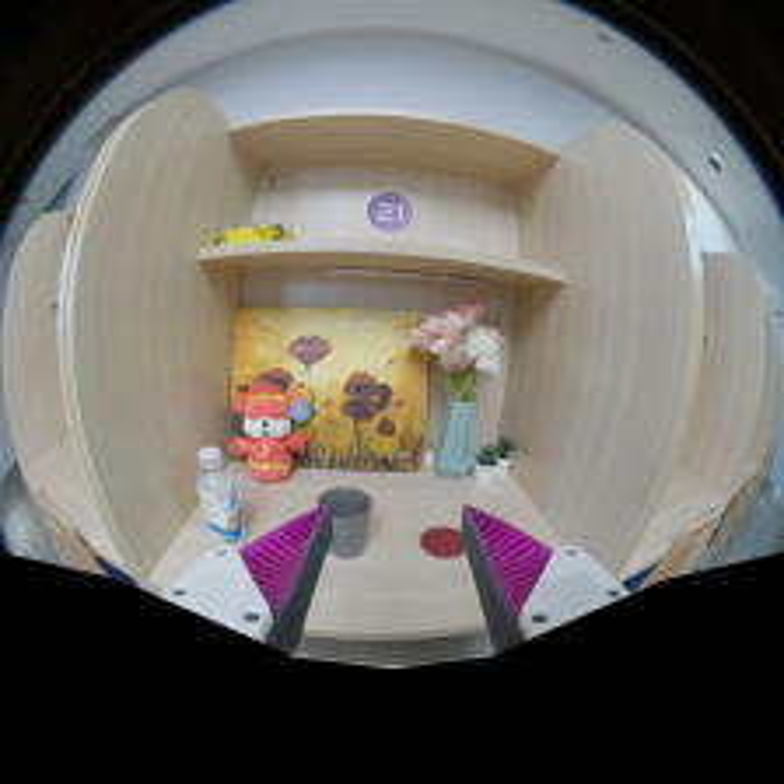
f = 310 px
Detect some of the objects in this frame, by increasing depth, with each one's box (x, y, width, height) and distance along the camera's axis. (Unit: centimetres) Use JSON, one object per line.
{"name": "clear plastic bottle", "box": [196, 448, 46, 94], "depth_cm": 39.9}
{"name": "gray cup", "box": [318, 486, 53, 74], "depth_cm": 50.0}
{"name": "red round coaster", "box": [420, 528, 46, 32], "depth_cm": 50.4}
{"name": "yellow object", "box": [214, 224, 80, 21], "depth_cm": 51.2}
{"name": "pink and white flower", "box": [410, 301, 94, 98], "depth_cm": 62.4}
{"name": "red plush toy", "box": [228, 385, 84, 98], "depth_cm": 63.3}
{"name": "teal vase", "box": [434, 399, 42, 81], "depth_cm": 69.9}
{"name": "small potted plant", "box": [476, 444, 21, 42], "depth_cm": 71.3}
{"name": "small potted plant", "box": [497, 438, 17, 42], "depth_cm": 73.3}
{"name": "yellow flower painting", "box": [231, 308, 196, 164], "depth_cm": 73.8}

